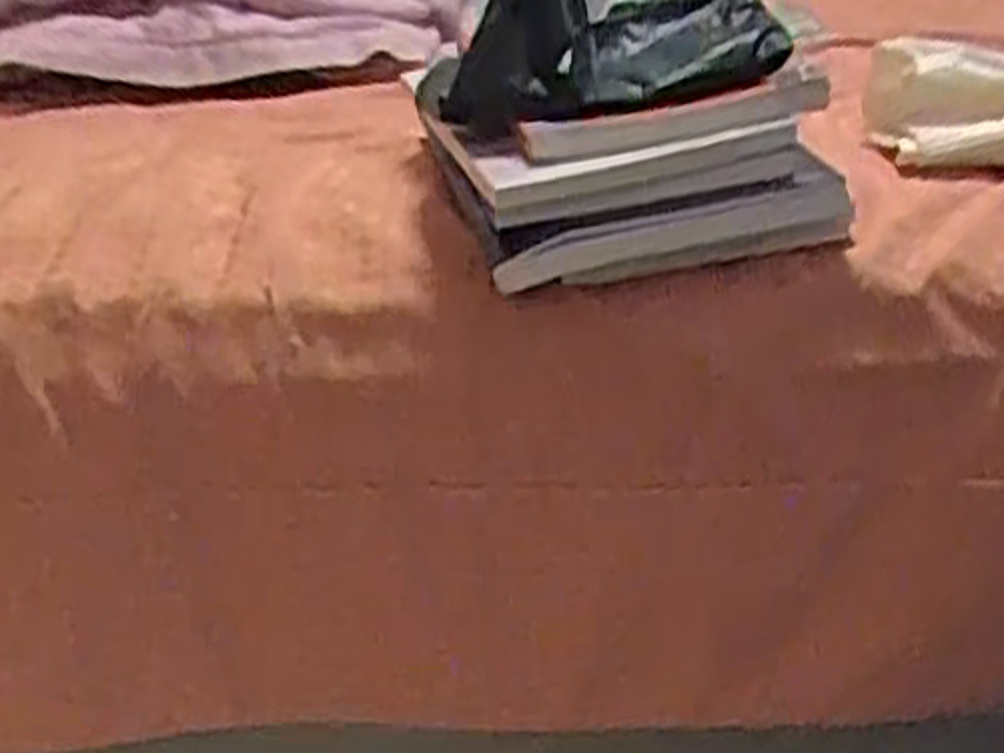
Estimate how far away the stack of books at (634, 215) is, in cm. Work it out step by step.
Edges: (427, 143), (852, 218)
Real size ~ 20.7 cm
Apparent size = sqrt((852 - 427)**2 + (218 - 143)**2) = 432 px
Focal length ~ 1270 px
Depth = focal length * real size / apparent size = 1270 * 20.7 / 432 = 60.9 cm
